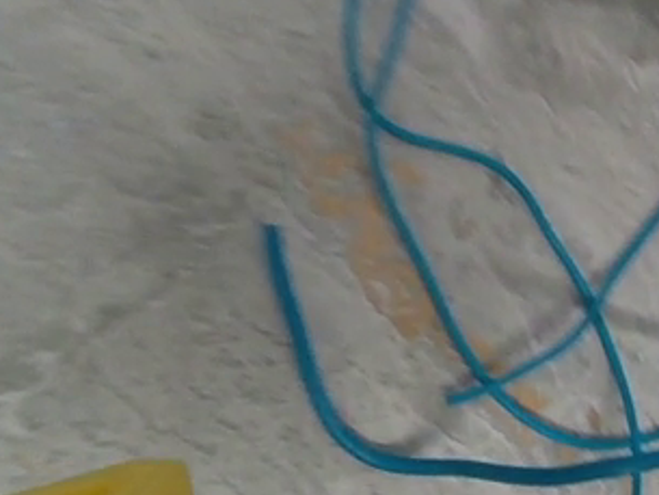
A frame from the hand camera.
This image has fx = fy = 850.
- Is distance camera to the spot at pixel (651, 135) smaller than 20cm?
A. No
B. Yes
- B. Yes
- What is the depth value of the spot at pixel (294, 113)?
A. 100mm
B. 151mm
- B. 151mm
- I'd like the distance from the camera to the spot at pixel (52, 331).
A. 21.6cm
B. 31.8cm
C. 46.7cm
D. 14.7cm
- D. 14.7cm
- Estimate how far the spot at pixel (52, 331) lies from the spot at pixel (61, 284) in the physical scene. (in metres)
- 0.008m
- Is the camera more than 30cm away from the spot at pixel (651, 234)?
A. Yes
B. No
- B. No
